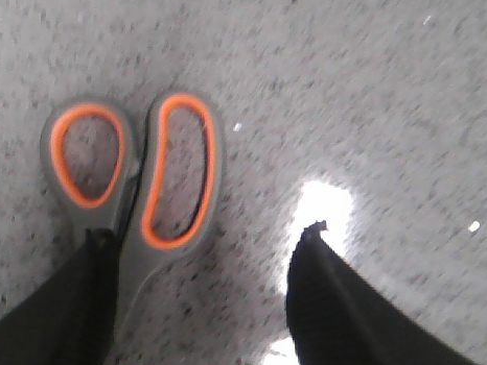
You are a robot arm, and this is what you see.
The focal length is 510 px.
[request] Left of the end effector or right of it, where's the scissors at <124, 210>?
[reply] left
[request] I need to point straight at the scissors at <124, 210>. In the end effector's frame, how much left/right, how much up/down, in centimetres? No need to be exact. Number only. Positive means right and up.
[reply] (-3, -4)
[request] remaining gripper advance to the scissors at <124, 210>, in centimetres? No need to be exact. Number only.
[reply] 9
